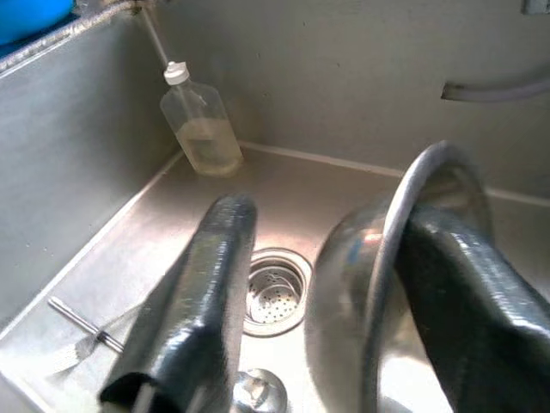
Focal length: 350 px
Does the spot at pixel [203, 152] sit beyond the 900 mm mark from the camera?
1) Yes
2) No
2
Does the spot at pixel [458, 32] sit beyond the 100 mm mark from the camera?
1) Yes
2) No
1
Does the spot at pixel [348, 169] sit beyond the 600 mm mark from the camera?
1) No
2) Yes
1
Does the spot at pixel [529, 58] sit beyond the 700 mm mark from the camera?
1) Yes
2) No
2
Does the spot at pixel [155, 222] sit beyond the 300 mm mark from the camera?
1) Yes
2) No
1
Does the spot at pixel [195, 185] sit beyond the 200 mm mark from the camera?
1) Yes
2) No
1
